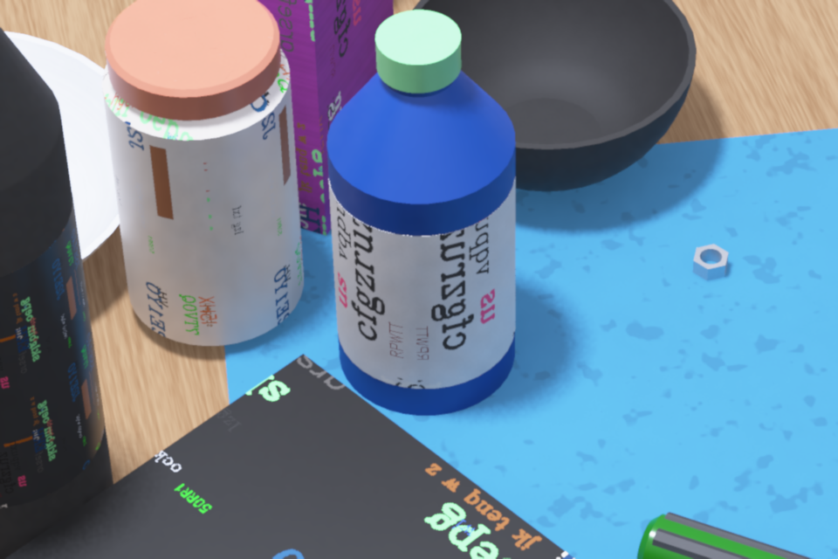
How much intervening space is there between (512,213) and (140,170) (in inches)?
5.43

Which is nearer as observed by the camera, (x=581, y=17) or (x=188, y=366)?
(x=188, y=366)

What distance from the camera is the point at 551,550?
103.5cm

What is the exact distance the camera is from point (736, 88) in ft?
4.100

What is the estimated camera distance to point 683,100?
3.859ft

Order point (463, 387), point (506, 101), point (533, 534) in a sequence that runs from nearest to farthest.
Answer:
point (533, 534)
point (463, 387)
point (506, 101)

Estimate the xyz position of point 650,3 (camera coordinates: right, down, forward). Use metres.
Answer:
(0.096, -0.115, 1.217)

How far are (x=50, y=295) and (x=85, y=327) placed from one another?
0.037m

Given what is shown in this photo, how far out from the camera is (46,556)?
1.038 metres

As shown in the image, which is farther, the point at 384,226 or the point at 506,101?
the point at 506,101

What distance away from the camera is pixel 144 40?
1.070m

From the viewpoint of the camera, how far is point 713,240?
1.179 m

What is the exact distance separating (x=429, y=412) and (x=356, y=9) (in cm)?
16.2

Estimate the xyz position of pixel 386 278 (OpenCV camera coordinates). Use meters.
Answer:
(-0.012, 0.000, 1.067)

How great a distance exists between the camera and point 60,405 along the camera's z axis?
1.017m

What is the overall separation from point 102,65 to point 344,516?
11.98 inches

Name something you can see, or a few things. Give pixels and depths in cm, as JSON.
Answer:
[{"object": "bottle", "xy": [423, 226], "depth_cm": 104.5}, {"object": "jar", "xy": [204, 168], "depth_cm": 107.0}]

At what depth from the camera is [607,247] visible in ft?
3.864
